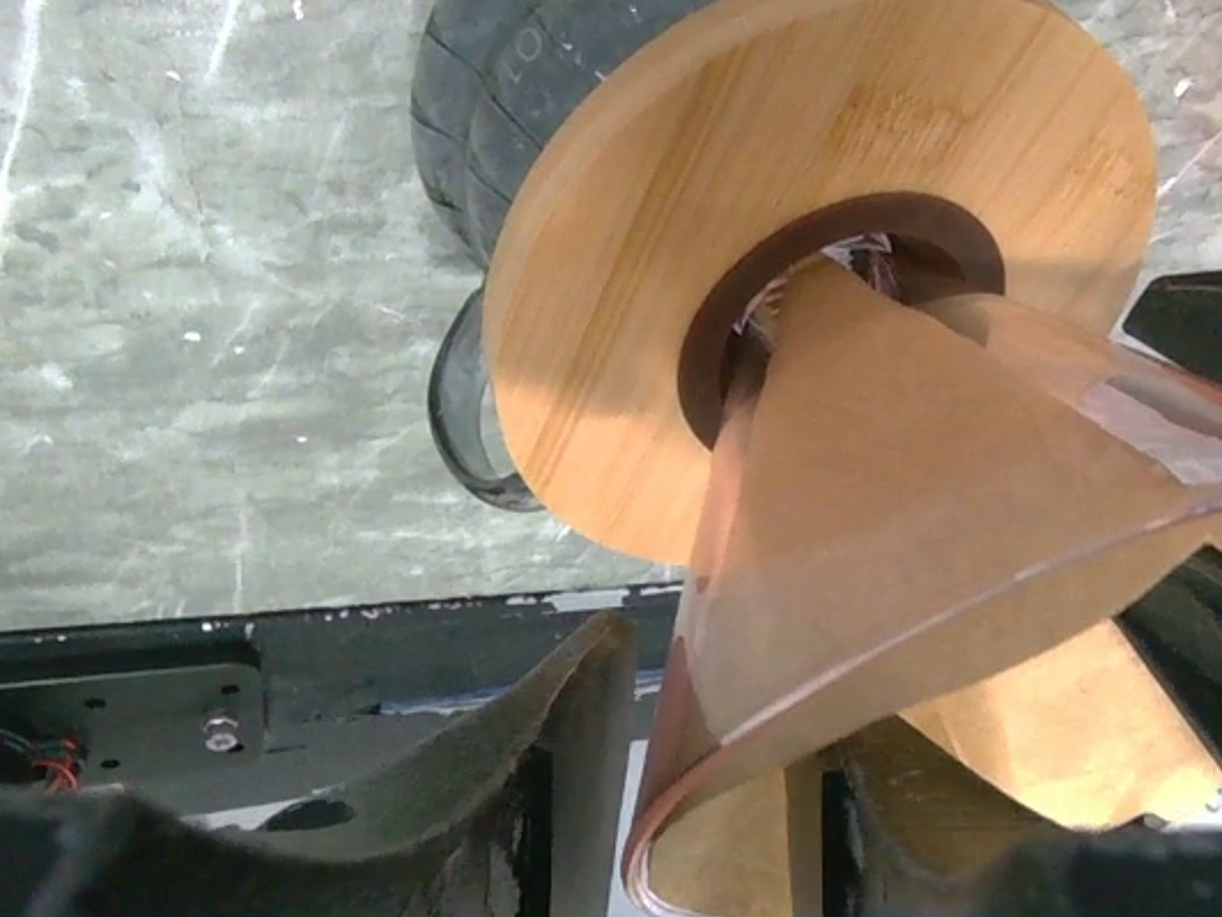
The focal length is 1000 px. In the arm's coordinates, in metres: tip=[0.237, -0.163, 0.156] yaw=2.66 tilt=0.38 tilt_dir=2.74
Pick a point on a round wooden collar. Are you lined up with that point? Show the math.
Round wooden collar: pixel (697, 235)
Going straight down, the gripper lands at: (627, 450)
Gap right in the image ≈ 0.014 m
Gap up in the image ≈ 0.041 m
Image right, in the arm's axes = (cos(yaw), sin(yaw)) = (cos(2.66), sin(2.66)) = (-0.886, 0.463)
Image up, in the arm's axes = (-sin(yaw), cos(yaw)) = (-0.463, -0.886)
Move = gap right × image right + gap up × image up = 0.014 × (-0.886, 0.463) + 0.041 × (-0.463, -0.886) = (-0.031, -0.030) m
New position = tip + move = (0.237, -0.163) + (-0.031, -0.030) = (0.206, -0.193) m
Length of the move = √((-0.031)² + (-0.030)²) = 0.043 m
Lined up (within 0.02 m)? 0.043 ≥ 0.02, so no
